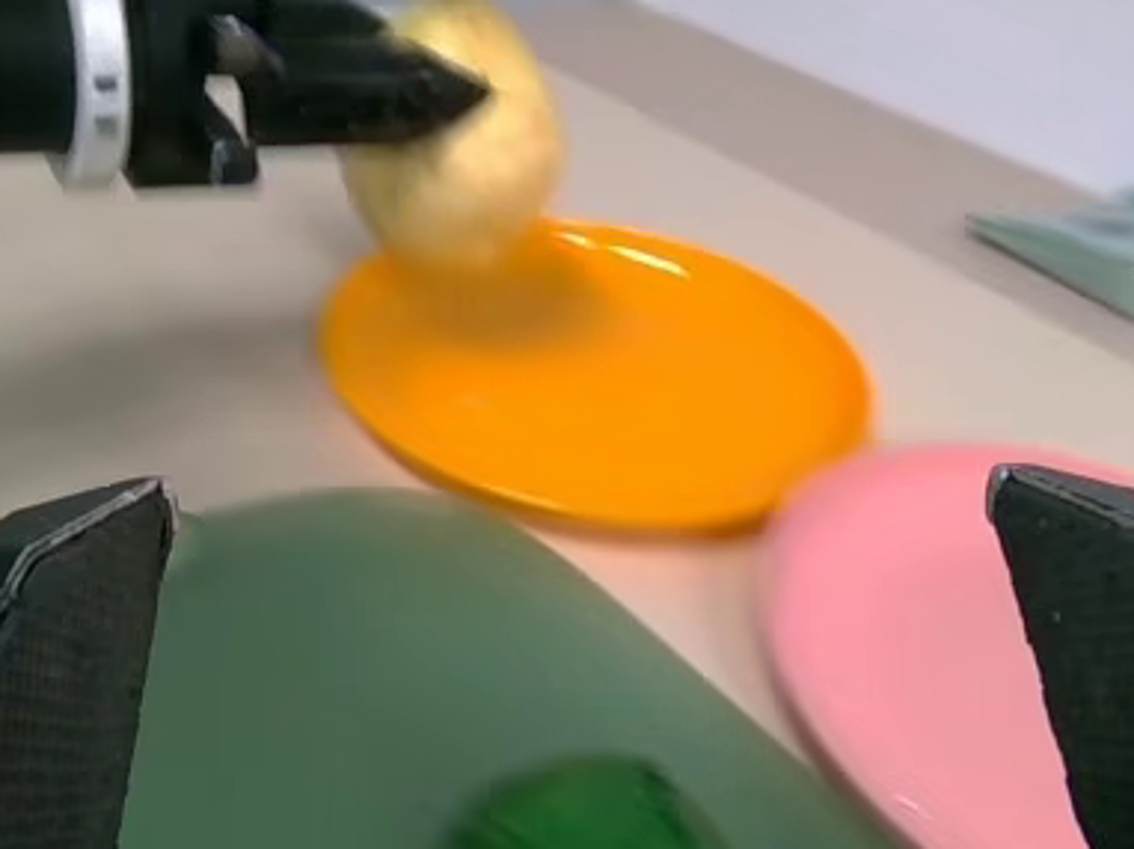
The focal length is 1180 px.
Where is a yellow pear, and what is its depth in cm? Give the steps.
Pixel: (452, 200)
Opposite edges: (414, 263), (509, 20)
Apparent span = √((509 − 414)² + (263 − 20)²) = 261 px
Real span ≈ 8.5 cm
Distance = focal length × real span ÷ apparent span = 1180 × 8.5 ÷ 261 = 38.4 cm
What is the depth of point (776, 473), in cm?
38.3
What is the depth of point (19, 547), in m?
0.07
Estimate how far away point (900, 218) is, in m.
0.61
